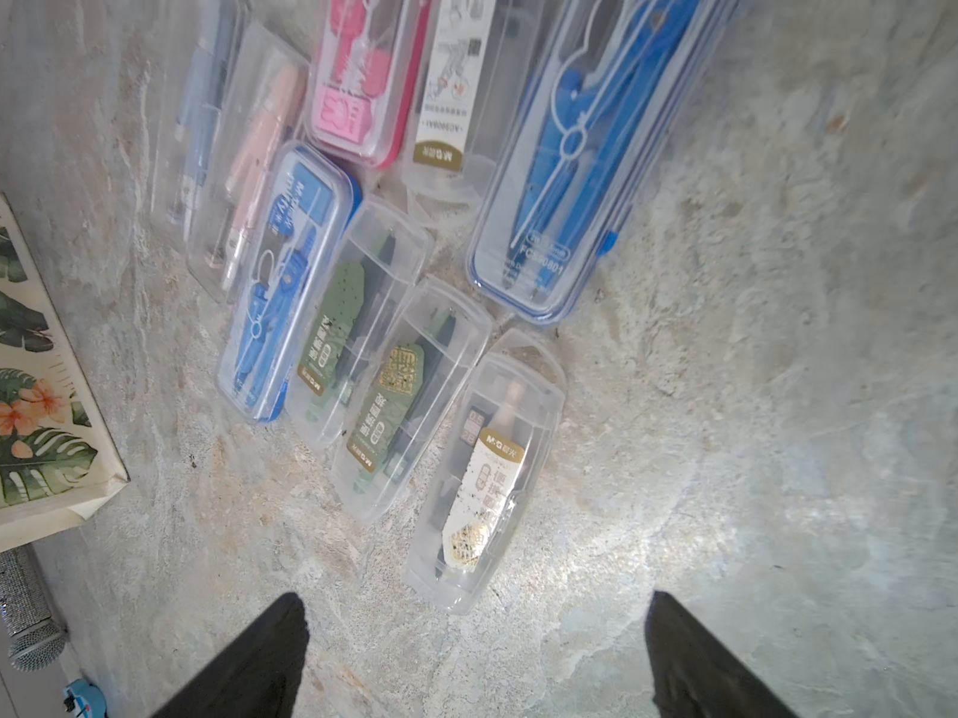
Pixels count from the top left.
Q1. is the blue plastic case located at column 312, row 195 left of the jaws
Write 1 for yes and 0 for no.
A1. 1

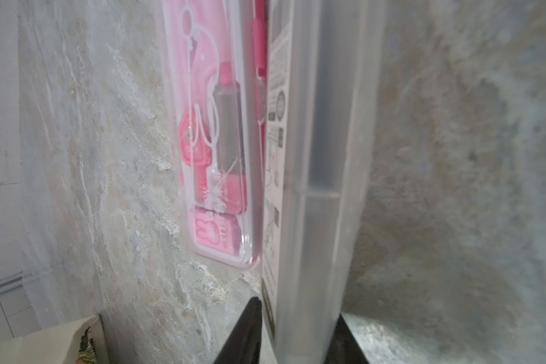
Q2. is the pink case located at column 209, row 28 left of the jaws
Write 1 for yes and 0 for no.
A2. 1

